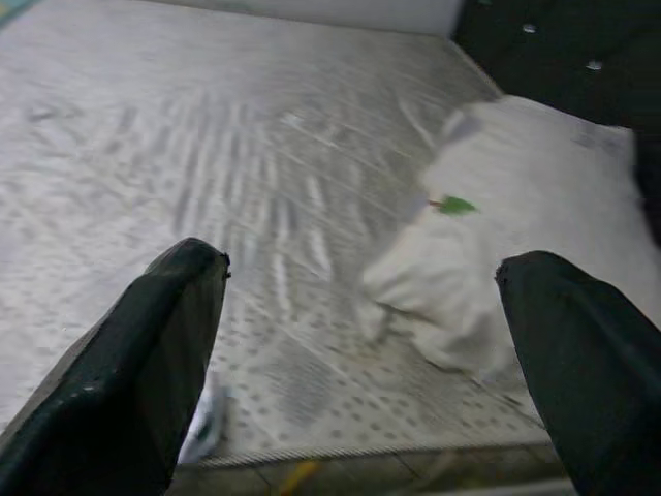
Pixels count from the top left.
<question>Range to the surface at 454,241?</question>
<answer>45.9 cm</answer>
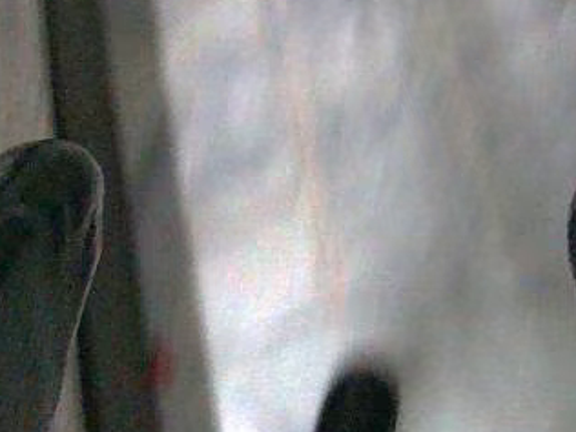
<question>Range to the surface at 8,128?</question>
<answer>39.4 cm</answer>
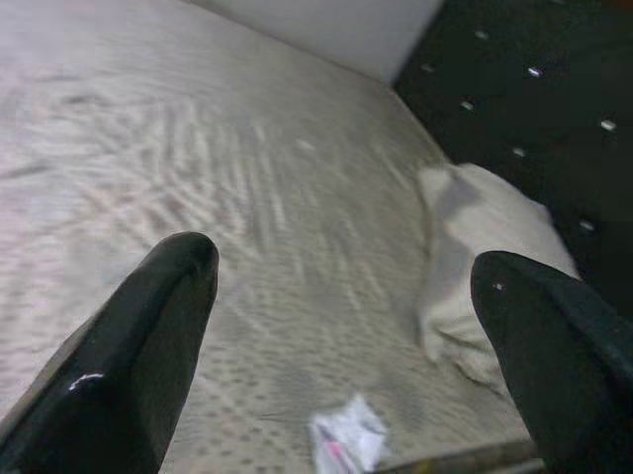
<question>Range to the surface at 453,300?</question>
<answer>60.3 cm</answer>
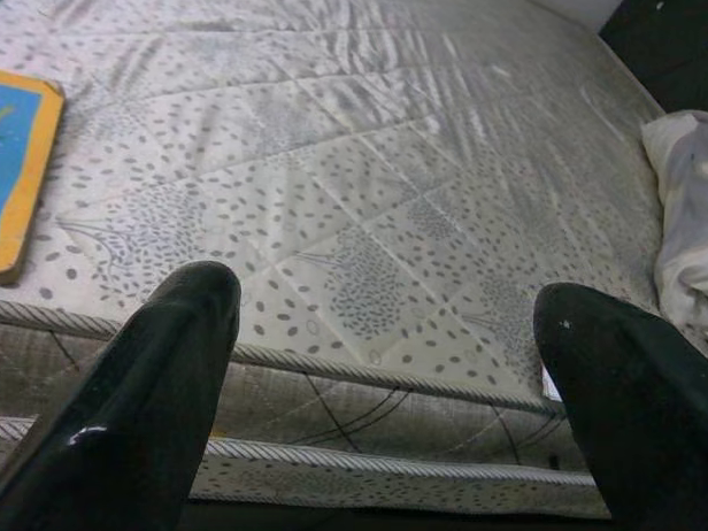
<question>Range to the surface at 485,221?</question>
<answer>48.6 cm</answer>
